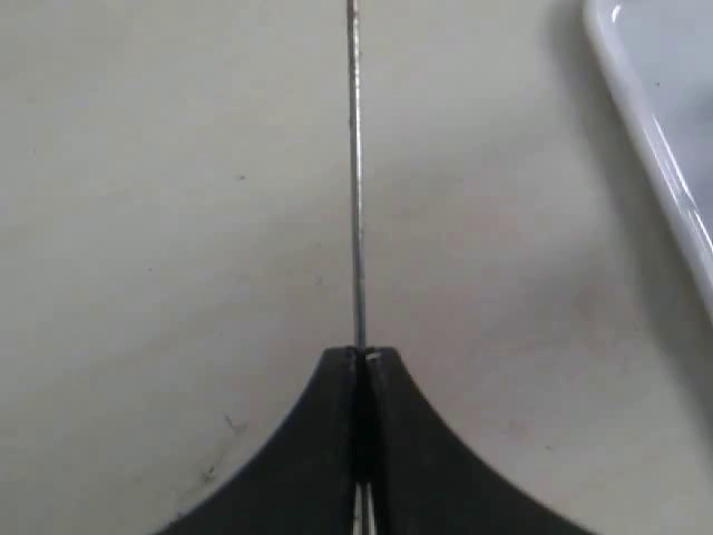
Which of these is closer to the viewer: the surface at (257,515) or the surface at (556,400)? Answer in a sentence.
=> It's the surface at (257,515).
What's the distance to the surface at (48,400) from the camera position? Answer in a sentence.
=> Its depth is about 23.2 cm.
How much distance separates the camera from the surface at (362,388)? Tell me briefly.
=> About 10.3 cm.
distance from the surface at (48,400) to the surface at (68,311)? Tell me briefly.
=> Just about 3.7 cm.
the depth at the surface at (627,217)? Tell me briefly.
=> About 25.0 cm from the camera.
